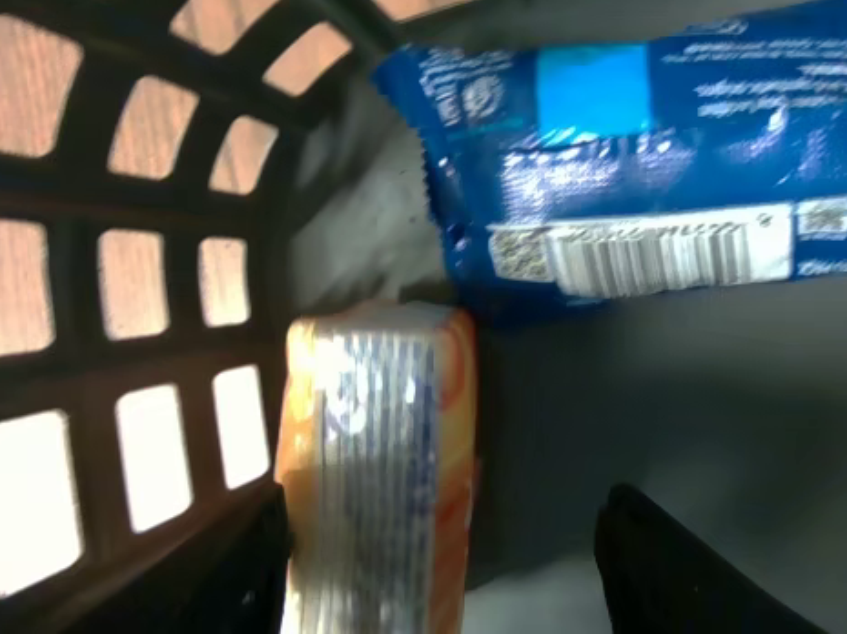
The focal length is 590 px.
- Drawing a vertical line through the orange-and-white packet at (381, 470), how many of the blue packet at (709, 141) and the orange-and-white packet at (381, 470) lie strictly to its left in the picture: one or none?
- none
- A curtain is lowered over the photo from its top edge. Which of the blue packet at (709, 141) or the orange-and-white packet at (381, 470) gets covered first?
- the blue packet
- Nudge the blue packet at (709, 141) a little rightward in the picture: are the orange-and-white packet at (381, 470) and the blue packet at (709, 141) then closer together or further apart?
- further apart
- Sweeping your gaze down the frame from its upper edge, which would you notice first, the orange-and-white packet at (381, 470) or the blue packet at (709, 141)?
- the blue packet
